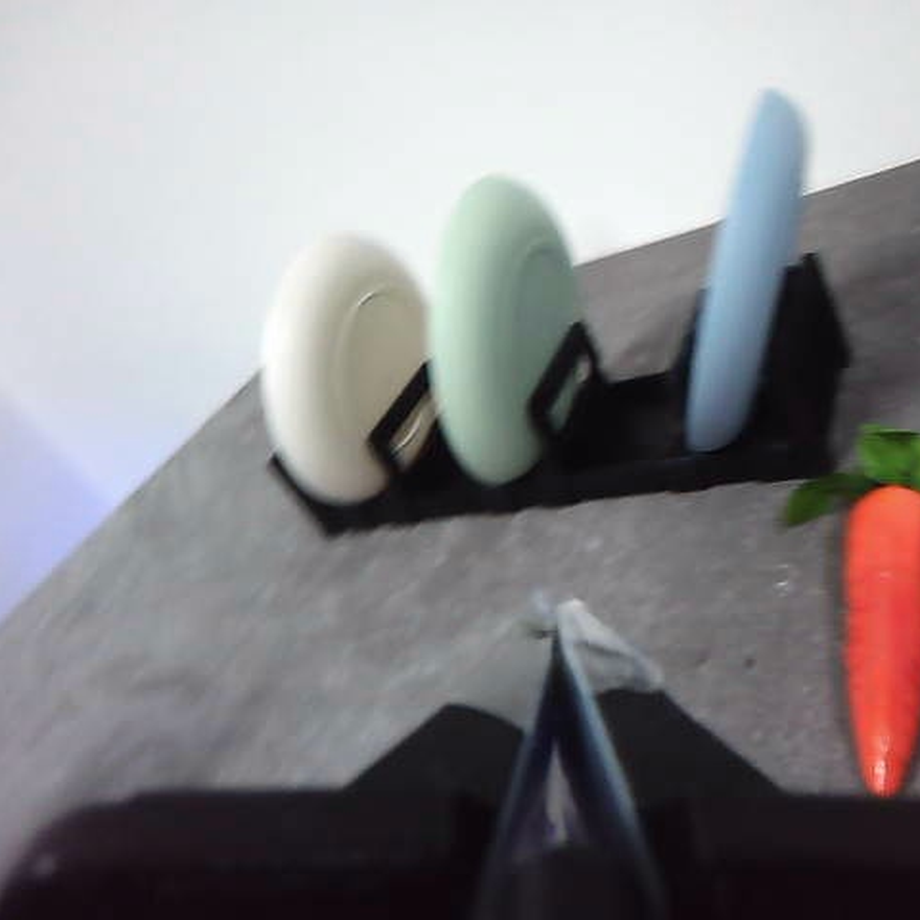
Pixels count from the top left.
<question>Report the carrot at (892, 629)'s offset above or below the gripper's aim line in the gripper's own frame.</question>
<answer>You'd move 0.118m down.</answer>
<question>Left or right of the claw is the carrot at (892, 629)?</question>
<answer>Should be right.</answer>
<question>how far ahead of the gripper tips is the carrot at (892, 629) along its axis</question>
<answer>0.183m from the fingertips.</answer>
